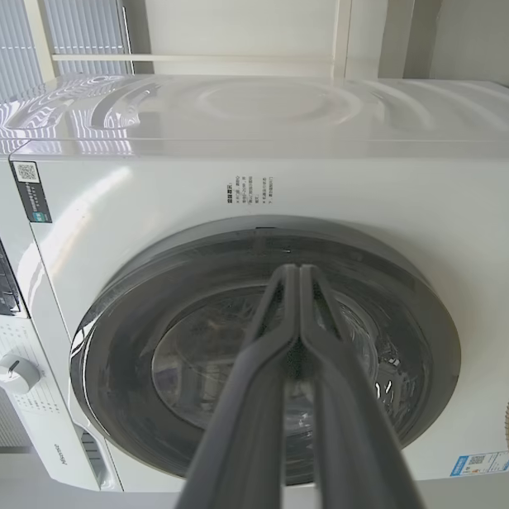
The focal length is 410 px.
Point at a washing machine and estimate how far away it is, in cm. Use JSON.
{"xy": [123, 193], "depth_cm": 37.9}
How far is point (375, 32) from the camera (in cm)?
104.3
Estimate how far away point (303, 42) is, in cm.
105.0
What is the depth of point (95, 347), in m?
0.421
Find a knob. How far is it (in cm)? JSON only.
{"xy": [16, 375], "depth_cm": 48.0}
